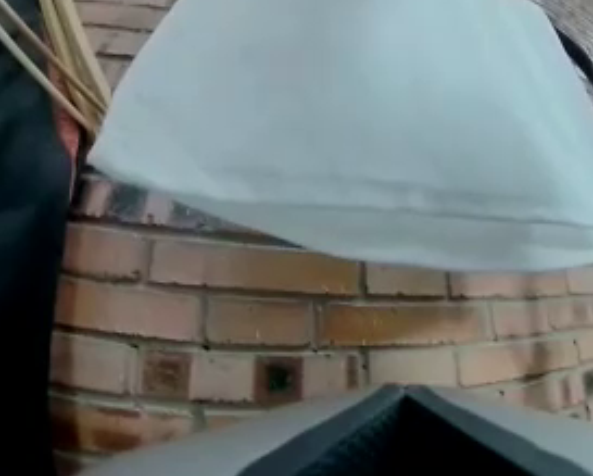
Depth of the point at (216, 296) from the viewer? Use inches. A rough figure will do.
15 in
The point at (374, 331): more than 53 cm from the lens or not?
Nope
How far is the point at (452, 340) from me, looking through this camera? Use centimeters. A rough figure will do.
38 cm
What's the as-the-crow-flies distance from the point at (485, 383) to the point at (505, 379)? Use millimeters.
35 mm
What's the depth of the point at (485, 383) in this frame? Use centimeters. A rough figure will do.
37 cm
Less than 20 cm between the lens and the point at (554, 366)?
Nope
